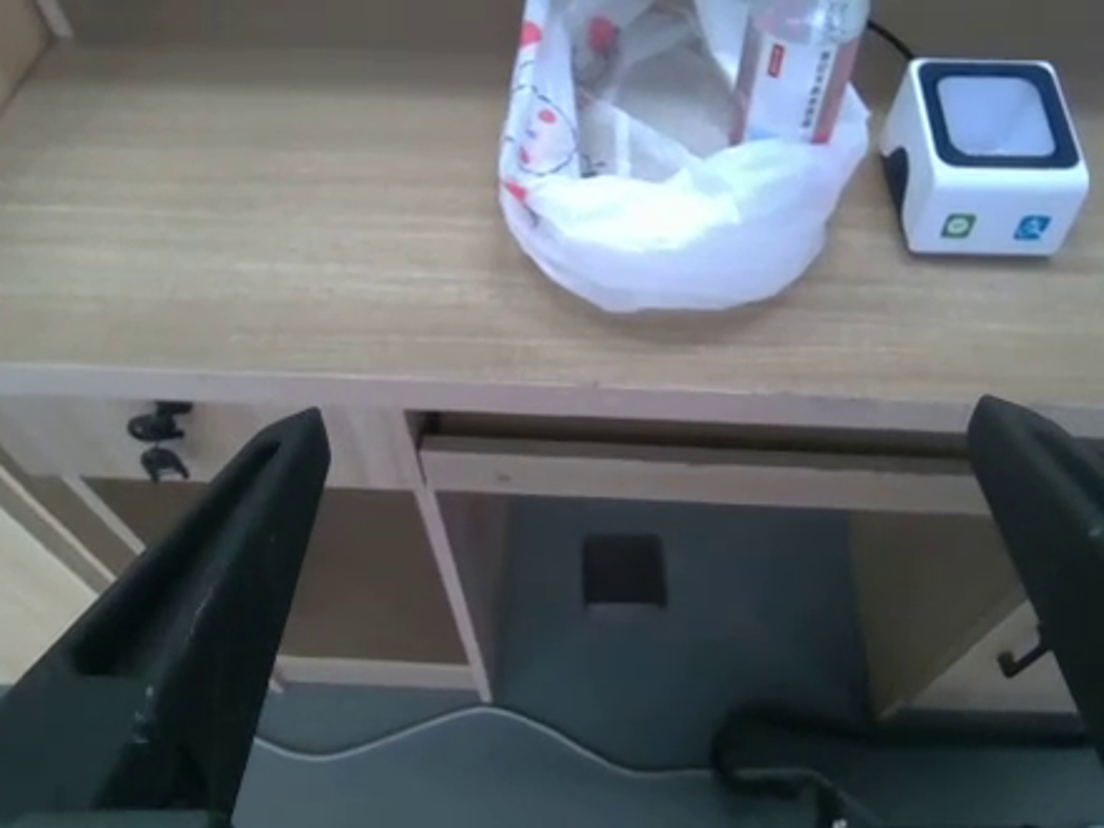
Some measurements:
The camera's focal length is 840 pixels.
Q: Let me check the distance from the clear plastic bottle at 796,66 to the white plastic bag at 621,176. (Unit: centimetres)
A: 10.1
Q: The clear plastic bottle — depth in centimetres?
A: 39.8
